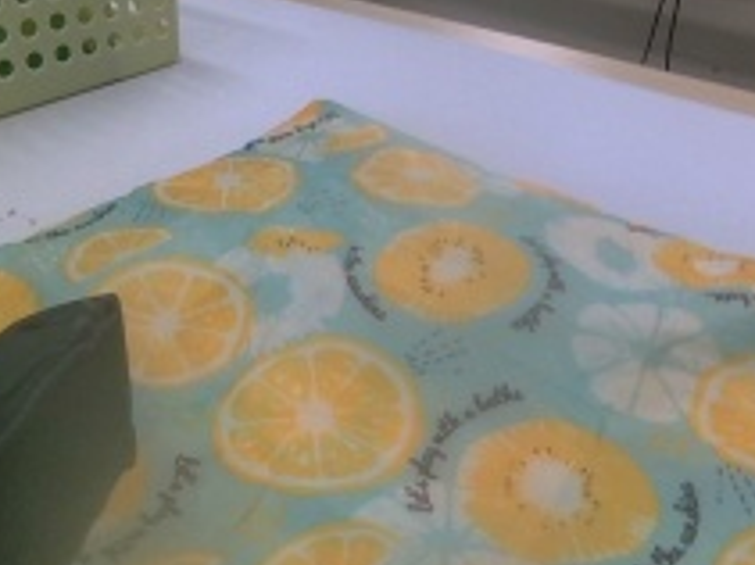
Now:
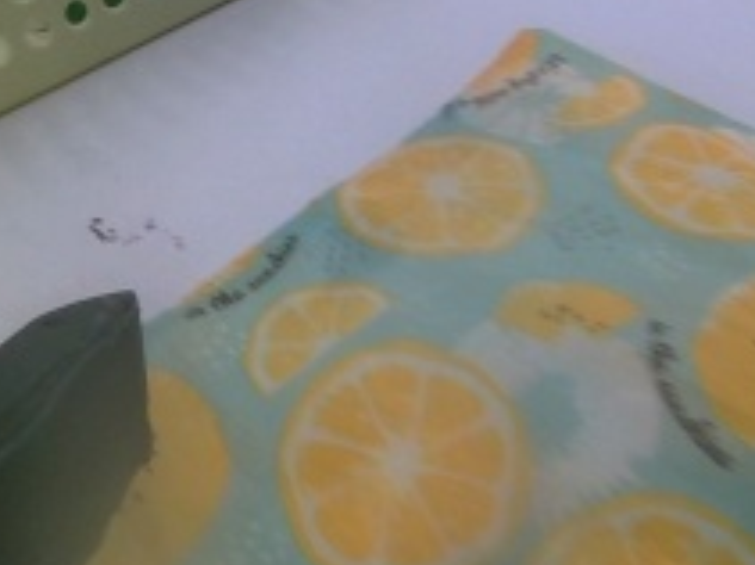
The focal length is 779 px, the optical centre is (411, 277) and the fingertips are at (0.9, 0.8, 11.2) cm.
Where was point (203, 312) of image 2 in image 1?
[38, 240]
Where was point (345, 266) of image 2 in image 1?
[147, 218]
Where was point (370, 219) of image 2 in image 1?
[172, 196]
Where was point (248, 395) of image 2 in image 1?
[61, 282]
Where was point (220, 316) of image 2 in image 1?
[49, 242]
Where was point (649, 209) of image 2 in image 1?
[368, 190]
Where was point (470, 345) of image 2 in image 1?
[225, 259]
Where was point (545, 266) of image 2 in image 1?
[288, 219]
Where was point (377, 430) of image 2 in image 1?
[151, 305]
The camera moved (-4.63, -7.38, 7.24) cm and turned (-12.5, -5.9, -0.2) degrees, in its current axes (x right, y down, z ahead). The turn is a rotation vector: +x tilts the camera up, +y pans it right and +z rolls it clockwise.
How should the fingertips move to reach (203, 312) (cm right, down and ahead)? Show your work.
In image 1: (38, 240)
Lens distortion: small
Without the rotation = (38, 240) rotated by (12.5, 5.9, 0.2) degrees = (122, 69)
Disparity in y = 69 − 312 = -243 px
Pixels from centre = 69 − 277 = -208 px
Depth = (focal length × move down − pixels from centre × move ahead) ÷ disparity = (779 × (-7.38) − (-208) × 7.24) ÷ (-243) = (-5749.02 − (-1505.92)) ÷ (-243) = -4243.1 ÷ (-243) = 17.5 cm
Right of the camera = (x − centre x) × depth ÷ focal length = (203 − 411) × 17.5 ÷ 779 = -4.7 cm
Down from the camera = (y − centre y) × depth ÷ focal length = (312 − 277) × 17.5 ÷ 779 = 0.8 cm
Offset = (right, down, depth) − fingertips = (-4.7, 0.8, 17.5) − (0.9, 0.8, 11.2) = (-5.6, 0.0, 6.3) cm
Between the fingers? no
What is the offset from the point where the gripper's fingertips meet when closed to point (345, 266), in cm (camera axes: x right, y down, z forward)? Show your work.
In image 1: (147, 218)
Lens distortion: small
Without the rotation = (147, 218) rotated by (12.5, 5.9, 0.2) degrees = (226, 45)
Disparity in y = 45 − 266 = -221 px
Pixels from centre = 45 − 277 = -232 px
Depth = (focal length × move down − pixels from centre × move ahead) ÷ disparity = (779 × (-7.38) − (-232) × 7.24) ÷ (-221) = (-5749.02 − (-1679.68)) ÷ (-221) = -4069.34 ÷ (-221) = 18.4 cm
Right of the camera = (x − centre x) × depth ÷ focal length = (345 − 411) × 18.4 ÷ 779 = -1.6 cm
Down from the camera = (y − centre y) × depth ÷ focal length = (266 − 277) × 18.4 ÷ 779 = -0.3 cm
Offset = (right, down, depth) − fingertips = (-1.6, -0.3, 18.4) − (0.9, 0.8, 11.2) = (-2.5, -1.1, 7.2) cm
Between the fingers? no
